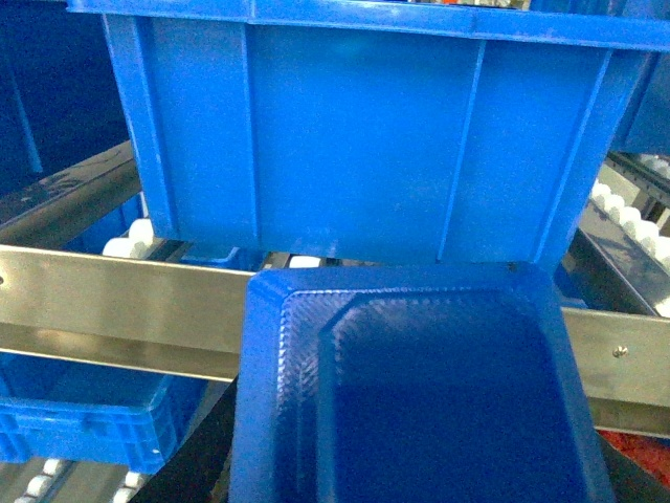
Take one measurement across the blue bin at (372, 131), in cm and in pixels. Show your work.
Real size ≈ 29.6 cm
Endpoints: (126, 119), (609, 143)
Size in the image = √((609 - 126)² + (143 - 119)²) = 484 px
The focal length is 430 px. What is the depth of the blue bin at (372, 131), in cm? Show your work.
Distance = focal length · real size / size in the image = 430 · 29.6 / 484 = 26.3 cm
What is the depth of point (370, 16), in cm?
20.7
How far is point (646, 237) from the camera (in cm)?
47.6
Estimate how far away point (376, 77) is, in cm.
23.7
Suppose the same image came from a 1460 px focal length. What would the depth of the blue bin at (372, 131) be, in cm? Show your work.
Distance = focal length · real size / size in the image = 1460 · 29.6 / 484 = 89.3 cm
